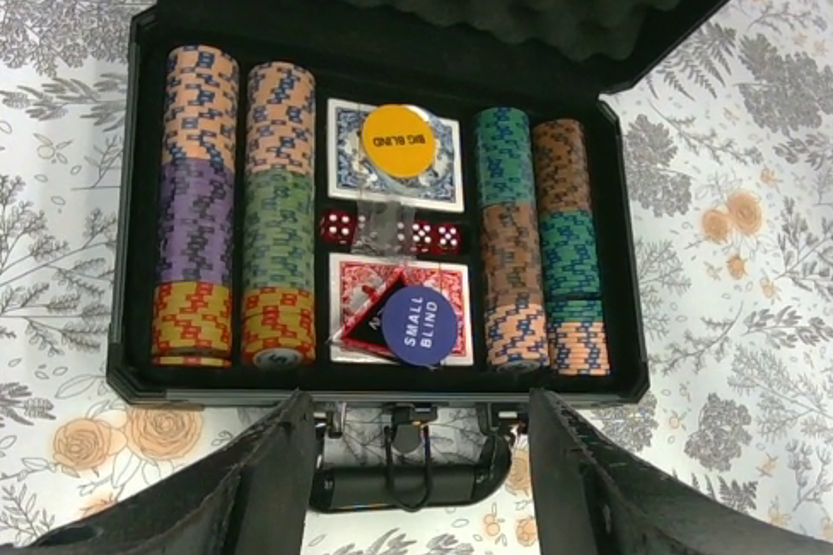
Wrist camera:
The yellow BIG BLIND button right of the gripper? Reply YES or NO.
NO.

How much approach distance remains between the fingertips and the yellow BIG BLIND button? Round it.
Estimated 0.28 m.

